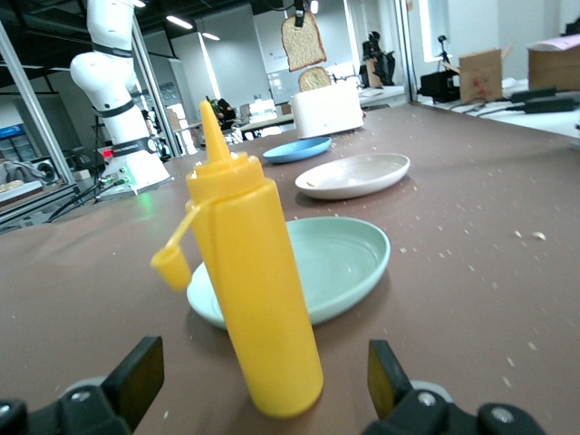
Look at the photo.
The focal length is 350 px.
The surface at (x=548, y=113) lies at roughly 80.7 centimeters from the camera.
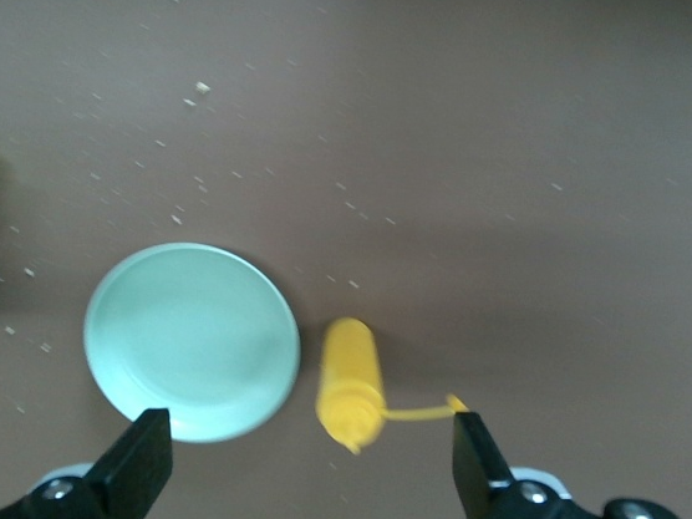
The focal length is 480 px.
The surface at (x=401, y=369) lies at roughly 49.5 centimeters from the camera.
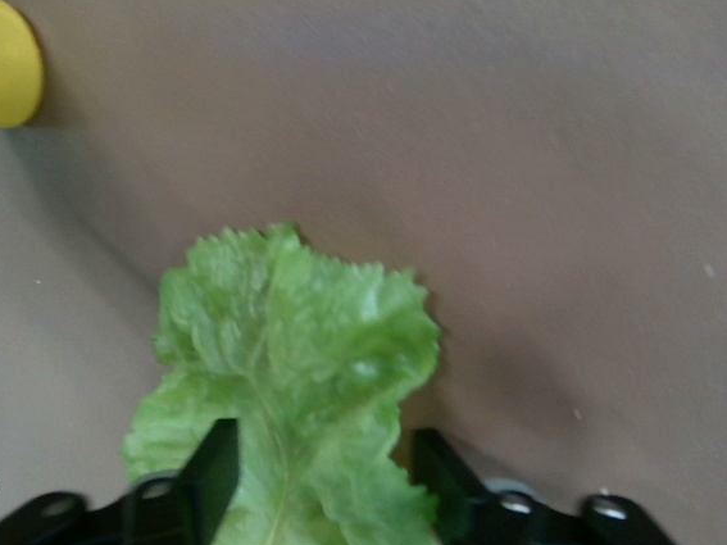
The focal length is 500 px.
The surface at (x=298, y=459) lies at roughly 15.3 centimeters from the camera.
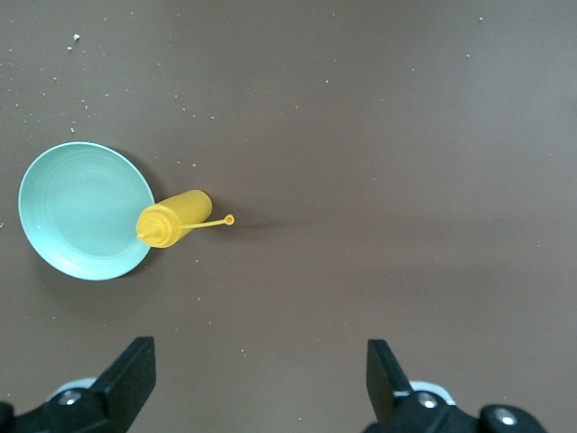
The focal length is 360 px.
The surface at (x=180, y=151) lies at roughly 50.8 centimeters from the camera.
